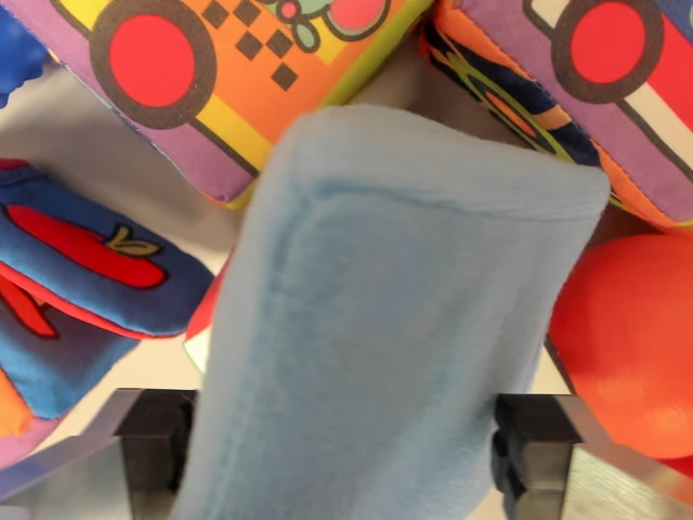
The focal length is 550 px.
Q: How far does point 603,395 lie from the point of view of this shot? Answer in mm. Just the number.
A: 160
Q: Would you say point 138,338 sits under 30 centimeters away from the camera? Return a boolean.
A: true
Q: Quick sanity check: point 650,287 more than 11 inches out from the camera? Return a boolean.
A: false
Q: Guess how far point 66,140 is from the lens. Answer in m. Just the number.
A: 0.200
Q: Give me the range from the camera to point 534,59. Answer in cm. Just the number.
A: 11.6
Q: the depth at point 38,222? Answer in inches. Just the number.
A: 6.2
